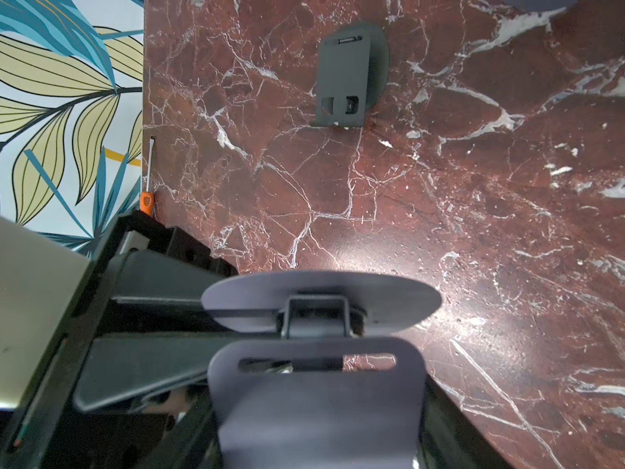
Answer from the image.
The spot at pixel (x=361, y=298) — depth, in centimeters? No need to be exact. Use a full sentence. The camera is separated from the spot at pixel (x=361, y=298) by 8 centimeters.
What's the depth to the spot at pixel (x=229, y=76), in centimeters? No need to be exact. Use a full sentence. Relative to the camera, the spot at pixel (x=229, y=76) sits at a depth of 37 centimeters.
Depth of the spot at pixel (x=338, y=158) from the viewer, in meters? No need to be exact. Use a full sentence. The camera sees the spot at pixel (x=338, y=158) at a depth of 0.30 meters.
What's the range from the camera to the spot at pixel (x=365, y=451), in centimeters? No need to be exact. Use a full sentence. The z-distance from the camera to the spot at pixel (x=365, y=451) is 7 centimeters.
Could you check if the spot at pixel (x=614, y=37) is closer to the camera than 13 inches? yes
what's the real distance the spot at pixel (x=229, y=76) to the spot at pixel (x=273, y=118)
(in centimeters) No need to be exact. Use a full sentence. A string stretched from the spot at pixel (x=229, y=76) to the spot at pixel (x=273, y=118) would measure 10 centimeters.
